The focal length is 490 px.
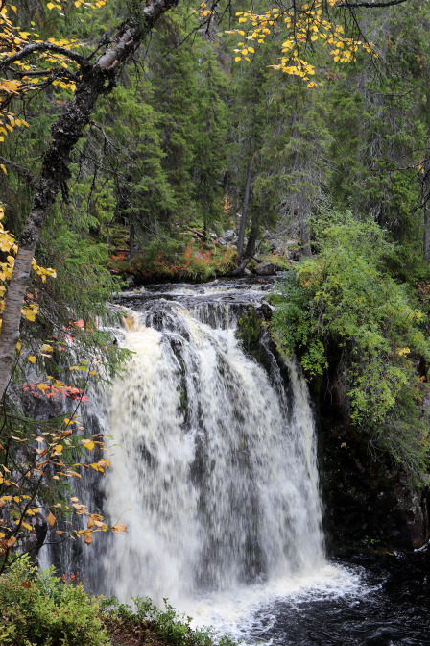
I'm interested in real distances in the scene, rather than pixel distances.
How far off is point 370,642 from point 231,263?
15.9 m

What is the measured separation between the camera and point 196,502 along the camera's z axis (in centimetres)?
968

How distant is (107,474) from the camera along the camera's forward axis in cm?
865

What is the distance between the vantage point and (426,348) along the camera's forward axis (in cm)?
1227

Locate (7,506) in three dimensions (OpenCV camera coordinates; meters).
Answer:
(-2.51, 2.21, 6.01)

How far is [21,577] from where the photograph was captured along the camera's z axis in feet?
13.1

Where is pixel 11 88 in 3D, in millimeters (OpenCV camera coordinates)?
(-1447, -1667, 3453)

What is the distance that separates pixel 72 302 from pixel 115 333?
158 inches

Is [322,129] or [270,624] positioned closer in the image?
[270,624]

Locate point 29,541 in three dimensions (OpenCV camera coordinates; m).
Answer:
(-2.41, 2.83, 6.46)

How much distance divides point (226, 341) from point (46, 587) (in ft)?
25.8

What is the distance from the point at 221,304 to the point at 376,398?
171 inches

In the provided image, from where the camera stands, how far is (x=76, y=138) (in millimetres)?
3538

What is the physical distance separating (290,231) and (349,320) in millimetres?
7638

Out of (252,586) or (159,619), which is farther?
(252,586)

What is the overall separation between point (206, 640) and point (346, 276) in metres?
8.31

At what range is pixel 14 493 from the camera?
5.56 metres

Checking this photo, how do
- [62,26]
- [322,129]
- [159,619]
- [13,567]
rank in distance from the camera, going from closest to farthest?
[13,567] → [159,619] → [62,26] → [322,129]

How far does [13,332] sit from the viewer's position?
330 centimetres

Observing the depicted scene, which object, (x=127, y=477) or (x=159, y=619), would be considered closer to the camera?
(x=159, y=619)

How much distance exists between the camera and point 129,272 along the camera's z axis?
19440 mm

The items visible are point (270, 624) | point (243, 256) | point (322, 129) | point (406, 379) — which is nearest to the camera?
point (270, 624)

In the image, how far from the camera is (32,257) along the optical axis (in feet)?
10.9
